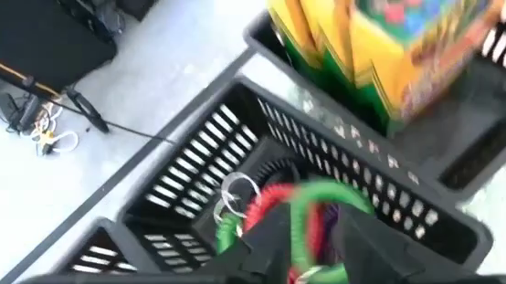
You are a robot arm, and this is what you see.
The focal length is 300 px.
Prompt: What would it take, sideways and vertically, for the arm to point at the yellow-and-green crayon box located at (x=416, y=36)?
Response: 36 millimetres right, 63 millimetres up

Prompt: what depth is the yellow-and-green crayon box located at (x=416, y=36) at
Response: 107 millimetres

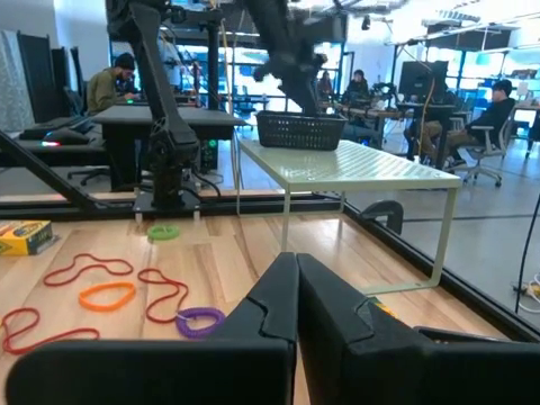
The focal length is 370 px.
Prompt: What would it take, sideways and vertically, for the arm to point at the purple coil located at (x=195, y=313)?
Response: 91 millimetres left, 204 millimetres down

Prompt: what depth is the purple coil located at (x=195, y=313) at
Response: 414 millimetres

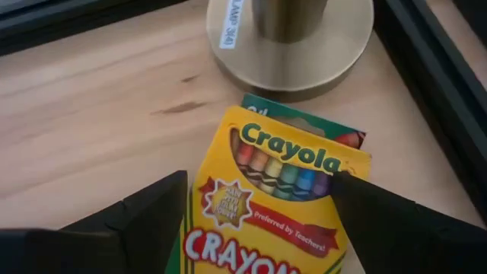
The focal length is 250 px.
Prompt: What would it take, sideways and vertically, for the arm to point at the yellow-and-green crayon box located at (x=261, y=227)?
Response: 2 millimetres left, 16 millimetres down

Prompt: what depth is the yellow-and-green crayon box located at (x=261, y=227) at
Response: 105 millimetres

